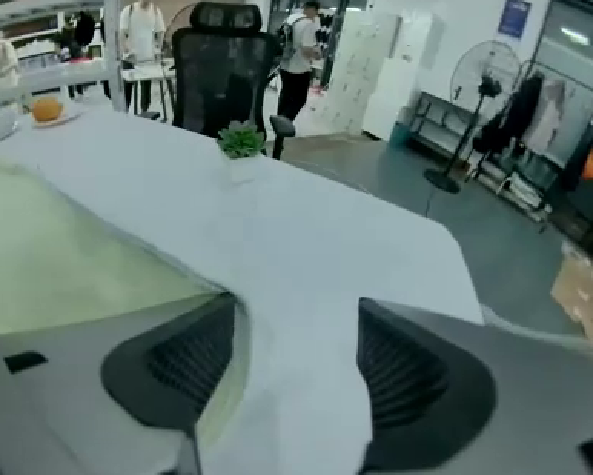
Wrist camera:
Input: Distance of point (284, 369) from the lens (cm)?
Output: 18.2 cm
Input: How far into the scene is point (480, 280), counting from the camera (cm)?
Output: 126.7 cm
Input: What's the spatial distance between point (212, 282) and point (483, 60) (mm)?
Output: 3166 mm
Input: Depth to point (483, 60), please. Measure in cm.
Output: 163.4 cm
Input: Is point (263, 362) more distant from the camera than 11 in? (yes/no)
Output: no
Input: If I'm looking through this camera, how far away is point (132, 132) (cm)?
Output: 39.9 cm
